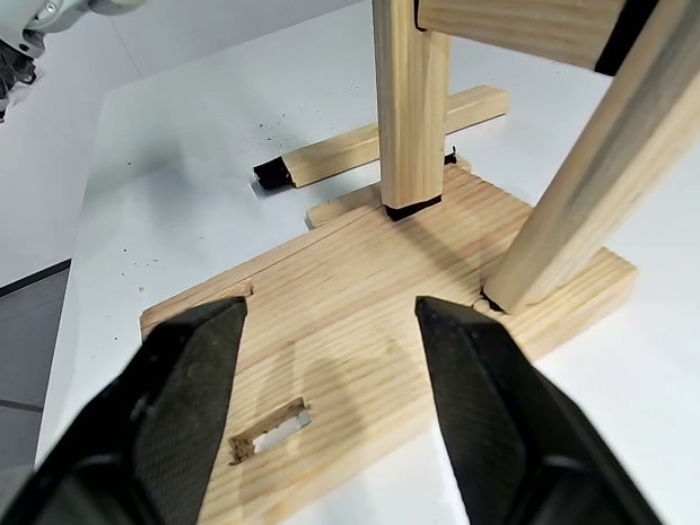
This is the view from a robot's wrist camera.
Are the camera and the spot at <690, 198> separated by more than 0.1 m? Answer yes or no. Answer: yes
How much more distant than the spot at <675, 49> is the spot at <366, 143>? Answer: 0.233 m
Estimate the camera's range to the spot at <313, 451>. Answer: 0.134 m
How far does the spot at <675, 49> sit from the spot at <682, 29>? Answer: 0.004 m
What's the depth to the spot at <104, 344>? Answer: 0.230 m
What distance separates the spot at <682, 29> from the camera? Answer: 0.076 m
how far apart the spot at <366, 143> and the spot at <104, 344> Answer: 0.257 m
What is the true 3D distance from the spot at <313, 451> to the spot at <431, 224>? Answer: 0.142 m
